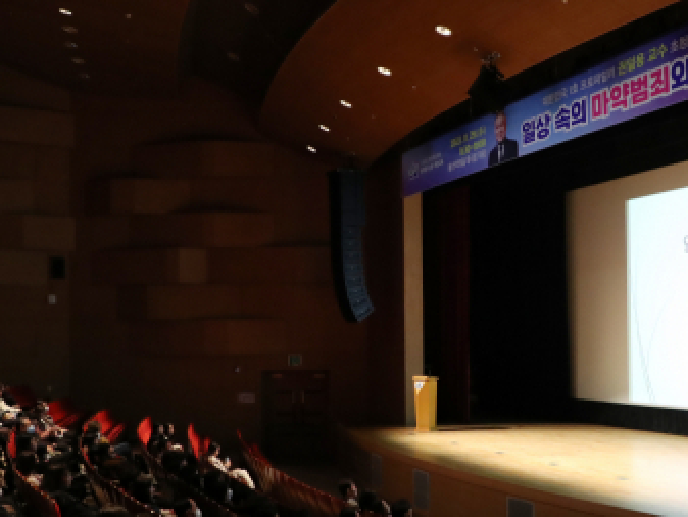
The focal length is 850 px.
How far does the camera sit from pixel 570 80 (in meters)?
7.21

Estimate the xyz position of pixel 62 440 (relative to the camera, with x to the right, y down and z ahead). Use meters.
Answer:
(-2.65, 1.72, 8.18)

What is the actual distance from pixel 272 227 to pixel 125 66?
3.27m

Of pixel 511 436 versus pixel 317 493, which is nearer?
pixel 317 493

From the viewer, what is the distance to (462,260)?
12.7 m

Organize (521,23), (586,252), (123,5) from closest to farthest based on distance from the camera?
(521,23) < (123,5) < (586,252)

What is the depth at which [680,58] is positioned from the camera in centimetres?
616

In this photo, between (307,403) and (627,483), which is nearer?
(627,483)

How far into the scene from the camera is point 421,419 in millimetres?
11378

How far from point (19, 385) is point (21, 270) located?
5.72 ft

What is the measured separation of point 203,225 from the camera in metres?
13.5

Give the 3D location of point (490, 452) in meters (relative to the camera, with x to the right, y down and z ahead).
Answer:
(1.61, 2.12, 9.08)

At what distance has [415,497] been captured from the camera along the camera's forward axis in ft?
29.0

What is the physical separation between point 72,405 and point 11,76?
16.8 feet

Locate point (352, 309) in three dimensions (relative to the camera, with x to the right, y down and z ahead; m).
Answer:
(0.11, 0.66, 10.87)

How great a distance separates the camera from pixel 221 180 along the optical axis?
13.8m

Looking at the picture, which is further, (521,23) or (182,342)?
(182,342)

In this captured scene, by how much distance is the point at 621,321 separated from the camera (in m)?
10.7

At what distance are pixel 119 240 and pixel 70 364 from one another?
6.94 feet

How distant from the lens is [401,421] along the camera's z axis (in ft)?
40.2

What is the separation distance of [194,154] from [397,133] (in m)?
4.35

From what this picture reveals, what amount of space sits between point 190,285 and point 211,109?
9.40 ft

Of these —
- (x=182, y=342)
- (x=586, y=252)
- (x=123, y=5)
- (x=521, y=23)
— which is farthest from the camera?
(x=182, y=342)
